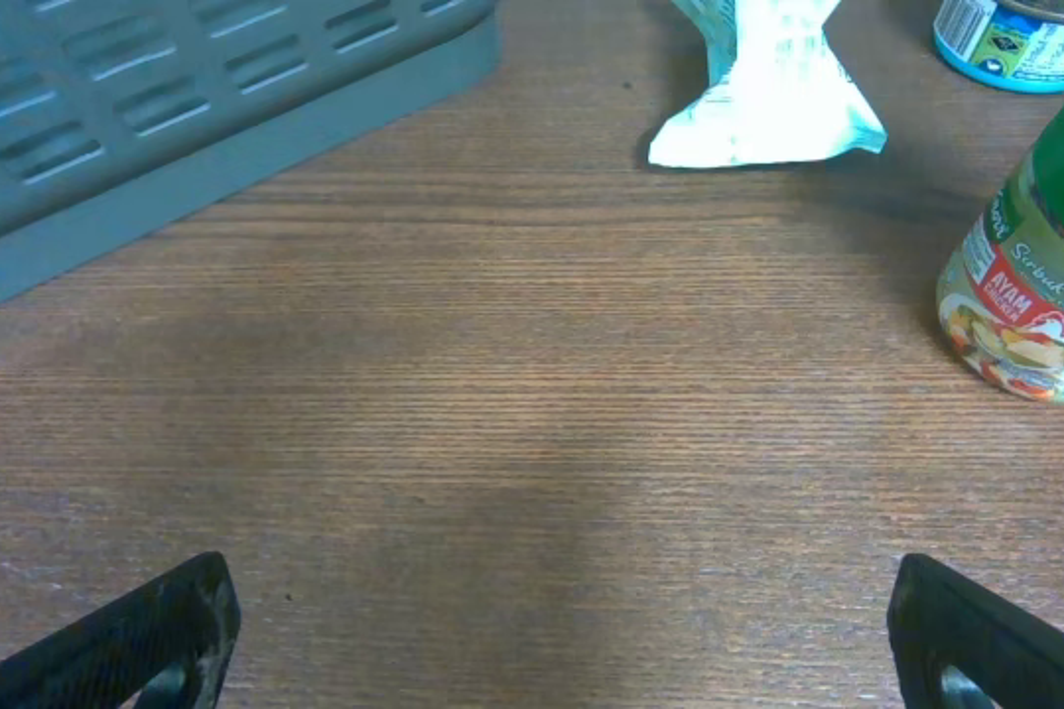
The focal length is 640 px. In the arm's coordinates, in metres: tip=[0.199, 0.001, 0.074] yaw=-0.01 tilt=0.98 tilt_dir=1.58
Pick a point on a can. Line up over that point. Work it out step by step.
Can: at (1027, 46)
Where the gripper would land: (581, 654)
Error right in the picture: about 0.184 m
Error up in the picture: about 0.222 m
Picture right, in the arm's axes = (cos(yaw), sin(yaw)) = (cos(-0.01), sin(-0.01)) = (1.000, -0.010)
Picture up, in the arm's axes = (-sin(yaw), cos(yaw)) = (0.010, 1.000)
Move = error right * picture right + error up * picture up = 0.184 * (1.000, -0.010) + 0.222 * (0.010, 1.000) = (0.186, 0.220) m
Target = tip + move = (0.199, 0.001) + (0.186, 0.220) = (0.385, 0.221) m
Length of the move = sqrt(0.186^2 + 0.220^2) = 0.288 m
Already lined up (within 0.02 m)? 0.288 >= 0.02, so no
